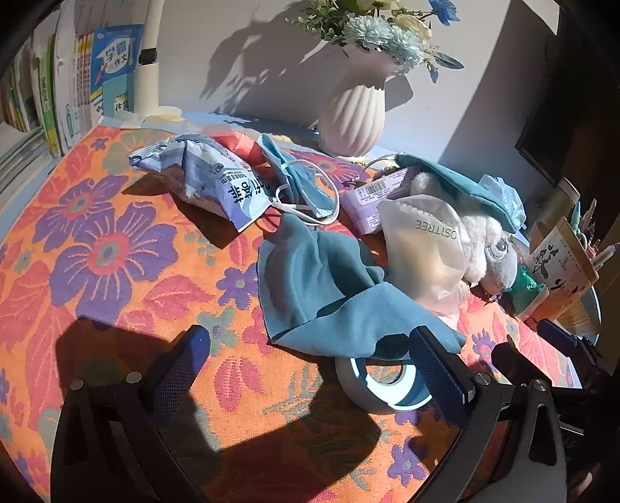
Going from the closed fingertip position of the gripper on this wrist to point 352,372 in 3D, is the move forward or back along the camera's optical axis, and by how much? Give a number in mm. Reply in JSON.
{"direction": "back", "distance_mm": 22}

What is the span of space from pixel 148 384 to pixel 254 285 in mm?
95

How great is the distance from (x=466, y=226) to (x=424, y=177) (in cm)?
5.2

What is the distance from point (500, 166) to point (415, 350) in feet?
2.00

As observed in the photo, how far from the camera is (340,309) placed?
12.2 cm

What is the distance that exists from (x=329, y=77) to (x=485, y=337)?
0.44m

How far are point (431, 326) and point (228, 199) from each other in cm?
14.6

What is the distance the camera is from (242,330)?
0.417ft

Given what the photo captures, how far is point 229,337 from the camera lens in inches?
4.81

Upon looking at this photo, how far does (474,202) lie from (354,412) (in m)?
0.17

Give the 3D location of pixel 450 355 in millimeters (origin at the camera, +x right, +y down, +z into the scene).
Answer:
(58, 40, 79)

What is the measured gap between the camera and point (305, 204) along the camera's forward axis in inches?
7.28

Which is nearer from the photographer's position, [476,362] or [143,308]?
[143,308]

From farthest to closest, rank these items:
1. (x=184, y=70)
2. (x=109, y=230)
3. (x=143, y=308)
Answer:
(x=184, y=70)
(x=109, y=230)
(x=143, y=308)

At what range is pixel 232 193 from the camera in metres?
0.15

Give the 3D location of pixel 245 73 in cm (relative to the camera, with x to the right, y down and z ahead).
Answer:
(-11.3, -33.2, 32.1)

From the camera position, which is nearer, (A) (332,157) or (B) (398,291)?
(B) (398,291)

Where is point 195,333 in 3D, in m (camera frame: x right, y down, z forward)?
(-0.051, 0.034, 0.096)

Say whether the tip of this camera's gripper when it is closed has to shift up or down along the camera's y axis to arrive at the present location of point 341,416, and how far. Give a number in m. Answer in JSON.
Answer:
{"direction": "down", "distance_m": 0.050}

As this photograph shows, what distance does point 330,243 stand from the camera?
148 millimetres

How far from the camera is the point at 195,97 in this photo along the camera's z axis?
13.53 inches

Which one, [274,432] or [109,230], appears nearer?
[274,432]

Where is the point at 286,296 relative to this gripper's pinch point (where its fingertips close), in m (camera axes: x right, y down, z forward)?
(-0.012, -0.013, 0.001)

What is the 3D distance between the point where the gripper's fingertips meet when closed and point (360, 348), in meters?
0.03

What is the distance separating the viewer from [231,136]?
18.5cm

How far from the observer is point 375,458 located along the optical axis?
0.09 m

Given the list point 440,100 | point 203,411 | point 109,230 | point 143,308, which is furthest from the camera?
point 440,100
